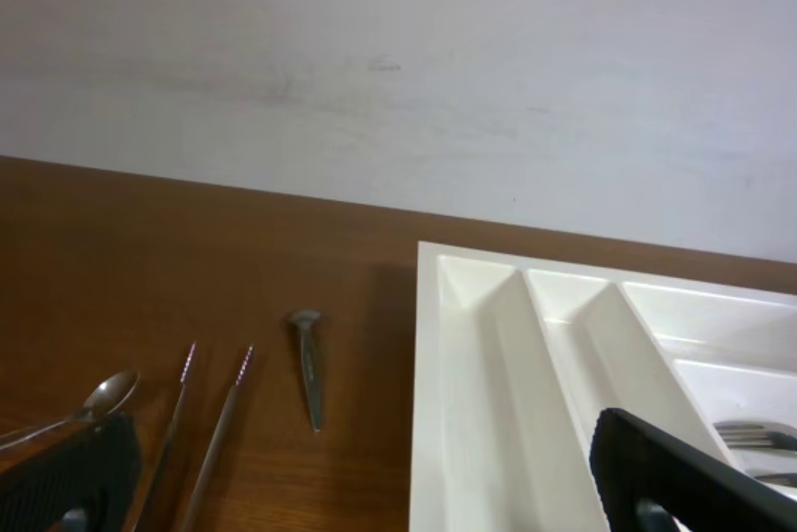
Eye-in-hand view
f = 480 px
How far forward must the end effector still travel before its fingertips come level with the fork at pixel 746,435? 0.176 m
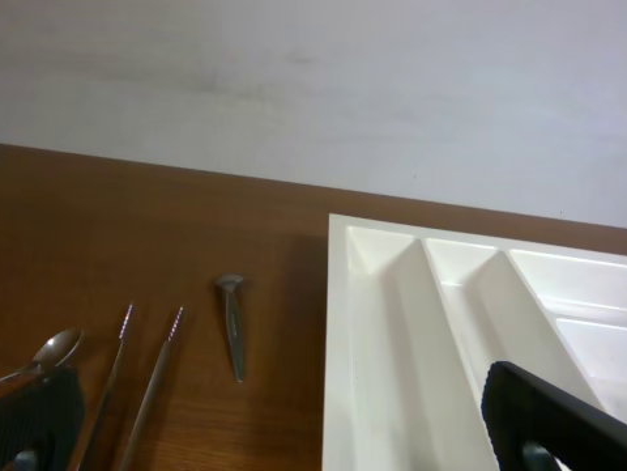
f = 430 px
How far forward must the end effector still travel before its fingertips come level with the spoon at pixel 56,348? 0.167 m
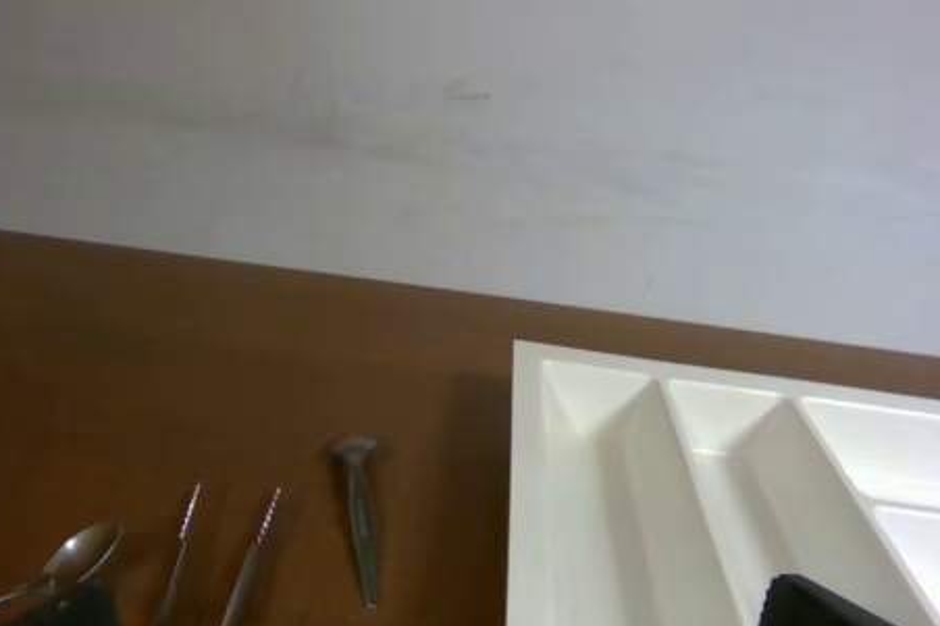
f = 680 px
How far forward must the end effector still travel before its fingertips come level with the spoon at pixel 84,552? 0.169 m
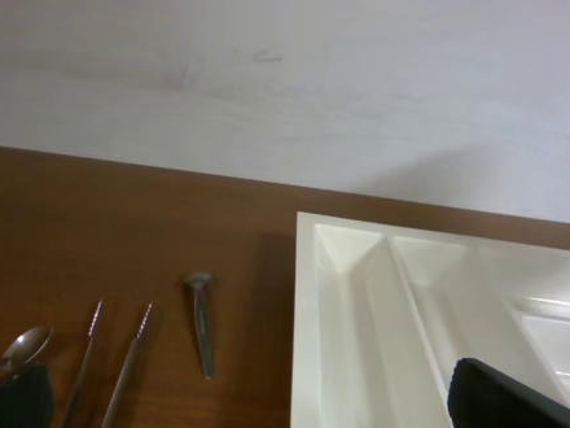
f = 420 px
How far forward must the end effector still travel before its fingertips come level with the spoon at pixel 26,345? 0.167 m
